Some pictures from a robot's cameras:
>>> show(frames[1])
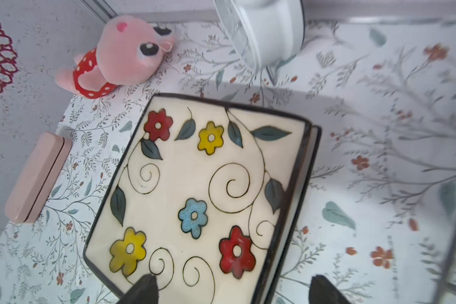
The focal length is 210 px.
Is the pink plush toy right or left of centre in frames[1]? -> left
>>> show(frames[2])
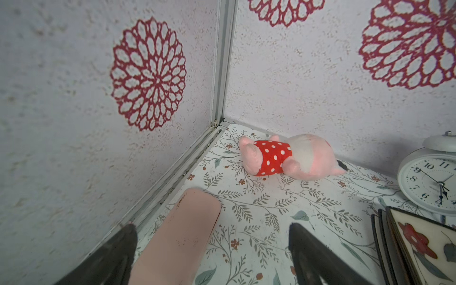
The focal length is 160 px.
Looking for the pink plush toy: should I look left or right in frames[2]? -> right
